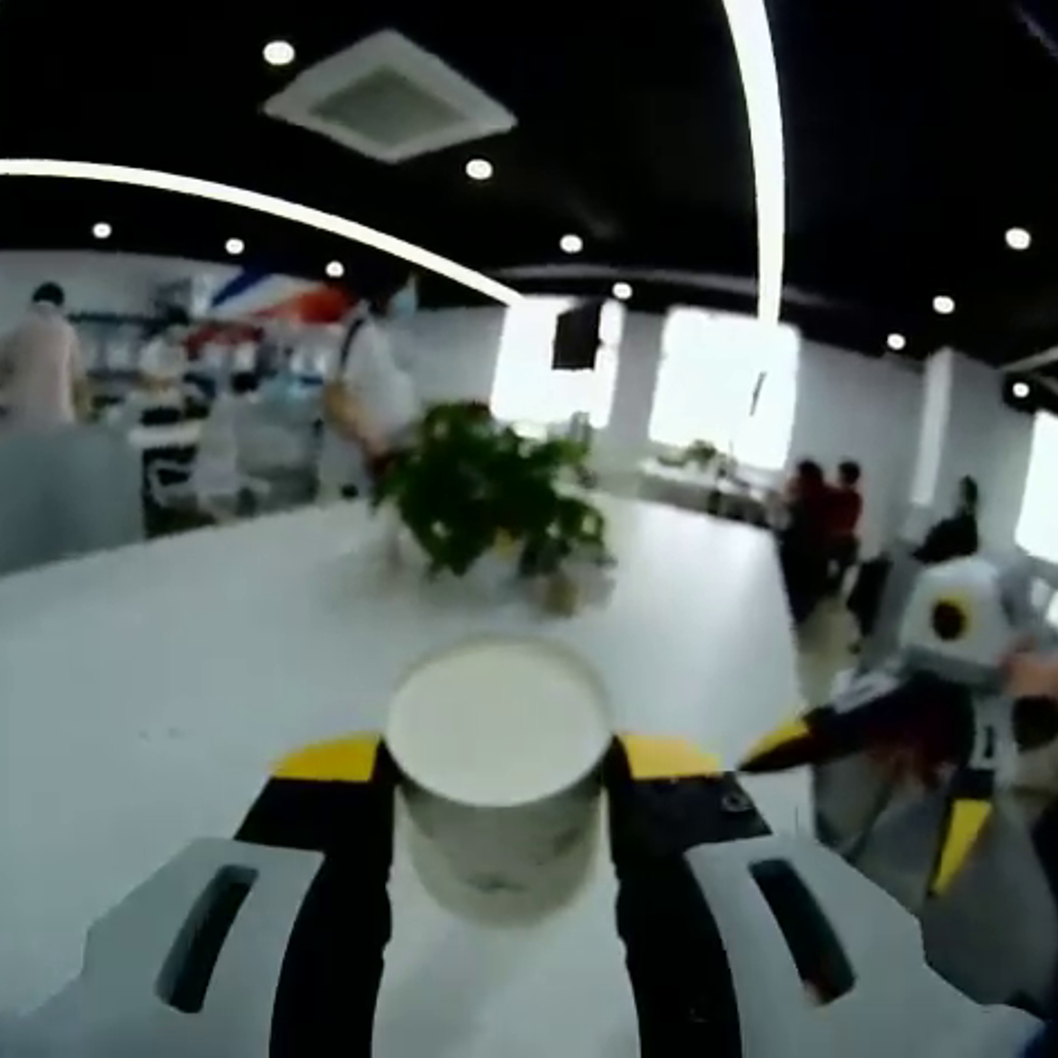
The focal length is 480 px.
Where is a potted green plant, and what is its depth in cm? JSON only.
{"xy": [489, 498], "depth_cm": 69.4}
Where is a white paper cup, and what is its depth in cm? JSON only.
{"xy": [500, 722], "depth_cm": 9.9}
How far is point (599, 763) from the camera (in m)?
0.09
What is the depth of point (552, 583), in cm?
79.4
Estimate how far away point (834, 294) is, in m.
3.12
